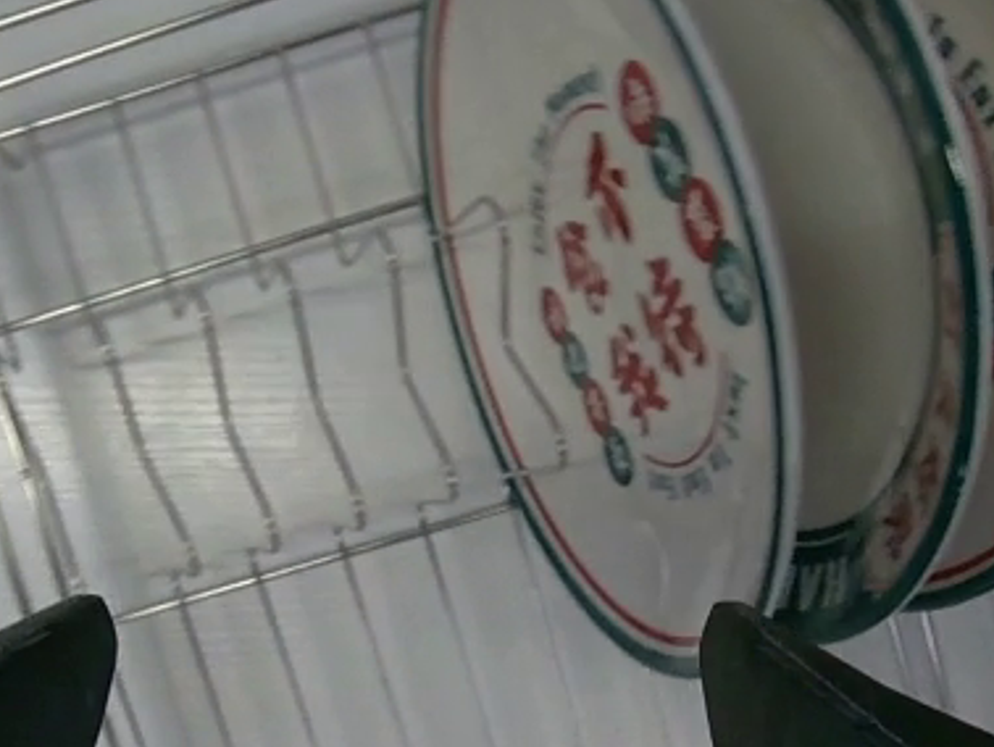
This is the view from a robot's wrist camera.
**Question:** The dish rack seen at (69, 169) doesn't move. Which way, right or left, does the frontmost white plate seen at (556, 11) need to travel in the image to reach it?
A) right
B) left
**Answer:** B)

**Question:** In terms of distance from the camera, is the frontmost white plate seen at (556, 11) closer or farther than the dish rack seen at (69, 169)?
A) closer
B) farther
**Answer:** A)

